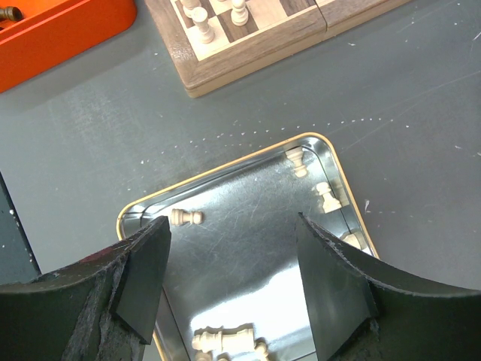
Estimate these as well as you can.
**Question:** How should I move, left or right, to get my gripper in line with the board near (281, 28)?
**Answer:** Right.

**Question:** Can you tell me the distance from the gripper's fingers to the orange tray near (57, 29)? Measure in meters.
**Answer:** 0.251 metres.

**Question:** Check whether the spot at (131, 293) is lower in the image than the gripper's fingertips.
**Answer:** Yes.

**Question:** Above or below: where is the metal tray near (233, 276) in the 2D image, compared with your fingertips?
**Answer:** Below.

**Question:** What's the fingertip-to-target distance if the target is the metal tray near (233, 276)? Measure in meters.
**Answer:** 0.141 metres.

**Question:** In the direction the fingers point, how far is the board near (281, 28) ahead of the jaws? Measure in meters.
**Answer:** 0.202 metres.

